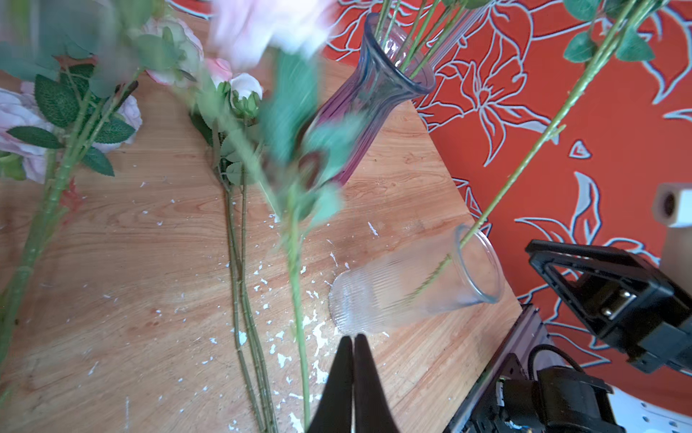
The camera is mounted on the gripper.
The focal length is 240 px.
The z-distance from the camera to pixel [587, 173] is 21.6 in.
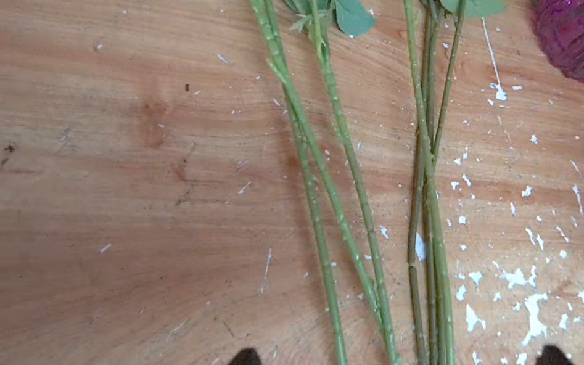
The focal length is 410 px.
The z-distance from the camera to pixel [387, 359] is 9.3 in.
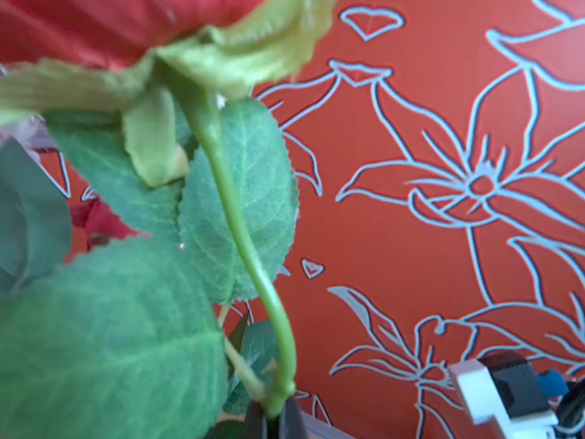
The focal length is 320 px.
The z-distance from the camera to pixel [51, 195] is 5.2 in.
